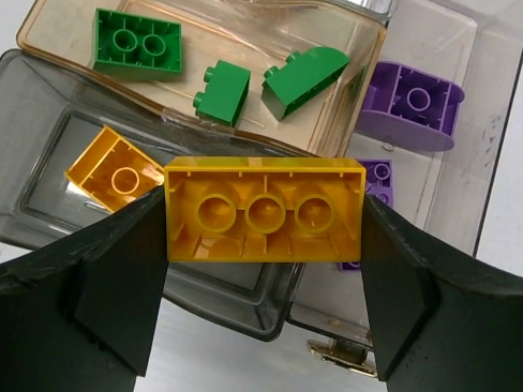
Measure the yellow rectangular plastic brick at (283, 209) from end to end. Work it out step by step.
Physical span ≈ 6.1 cm
Endpoints: (167, 209), (361, 210)
Span in pixels = sqrt((361 - 167)^2 + (210 - 209)^2) = 194 px
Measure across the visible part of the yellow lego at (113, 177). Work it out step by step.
Physical span ≈ 3.1 cm
Endpoints: (96, 200), (136, 148)
Span in pixels = sqrt((136 - 96)^2 + (200 - 148)^2) = 66 px
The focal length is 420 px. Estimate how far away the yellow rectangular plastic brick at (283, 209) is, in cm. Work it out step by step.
Depth = focal length * physical span / span in pixels = 420 * 6.1 / 194 = 13.2 cm
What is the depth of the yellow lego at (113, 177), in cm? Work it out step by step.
Depth = focal length * physical span / span in pixels = 420 * 3.1 / 66 = 19.7 cm
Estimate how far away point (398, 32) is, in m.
0.285
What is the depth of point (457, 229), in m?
0.225
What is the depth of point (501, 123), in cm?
21.7
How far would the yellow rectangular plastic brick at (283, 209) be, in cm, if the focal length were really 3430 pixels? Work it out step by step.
Depth = focal length * physical span / span in pixels = 3430 * 6.1 / 194 = 107.9 cm
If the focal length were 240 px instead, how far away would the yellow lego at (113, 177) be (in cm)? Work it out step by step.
Depth = focal length * physical span / span in pixels = 240 * 3.1 / 66 = 11.3 cm
